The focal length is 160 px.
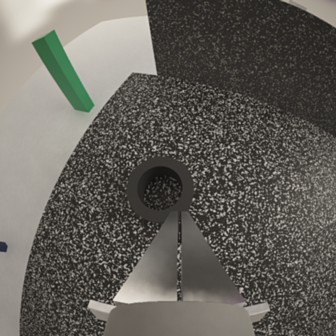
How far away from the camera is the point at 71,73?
4.079 feet

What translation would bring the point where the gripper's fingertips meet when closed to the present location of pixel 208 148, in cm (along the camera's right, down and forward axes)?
(7.4, -9.0, 17.8)

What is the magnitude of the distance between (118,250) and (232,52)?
2.136 ft

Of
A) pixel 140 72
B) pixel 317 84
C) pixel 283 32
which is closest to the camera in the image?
pixel 283 32

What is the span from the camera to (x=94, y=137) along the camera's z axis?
387 millimetres

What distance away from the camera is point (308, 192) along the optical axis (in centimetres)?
27.5

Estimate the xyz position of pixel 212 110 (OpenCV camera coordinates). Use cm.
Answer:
(10.9, -14.2, 38.3)

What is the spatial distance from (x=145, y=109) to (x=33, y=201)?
175.8 cm

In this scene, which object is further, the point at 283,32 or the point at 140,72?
the point at 140,72

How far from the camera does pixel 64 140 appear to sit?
5.216ft

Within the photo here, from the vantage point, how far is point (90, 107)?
1.689 m

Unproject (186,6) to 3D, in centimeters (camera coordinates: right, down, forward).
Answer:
(4.5, -50.6, 33.8)

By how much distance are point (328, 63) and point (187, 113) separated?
0.512 meters

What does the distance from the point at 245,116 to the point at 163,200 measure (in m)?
0.283

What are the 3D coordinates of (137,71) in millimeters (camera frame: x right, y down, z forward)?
(-439, -1291, 1939)

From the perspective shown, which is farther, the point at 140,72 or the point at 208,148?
the point at 140,72

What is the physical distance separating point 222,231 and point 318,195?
0.849 feet

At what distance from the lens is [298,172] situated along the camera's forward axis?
296 mm

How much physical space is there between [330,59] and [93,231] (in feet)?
2.640

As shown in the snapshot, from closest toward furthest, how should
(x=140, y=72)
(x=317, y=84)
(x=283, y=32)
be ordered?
(x=283, y=32) < (x=317, y=84) < (x=140, y=72)

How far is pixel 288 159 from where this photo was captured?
31.1 centimetres

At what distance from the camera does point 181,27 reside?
0.418m

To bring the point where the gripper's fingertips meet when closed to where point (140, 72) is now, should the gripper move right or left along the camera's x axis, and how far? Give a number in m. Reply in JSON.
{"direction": "left", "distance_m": 0.388}

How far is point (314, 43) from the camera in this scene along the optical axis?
0.244 m

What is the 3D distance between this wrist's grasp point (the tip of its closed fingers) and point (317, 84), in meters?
0.636
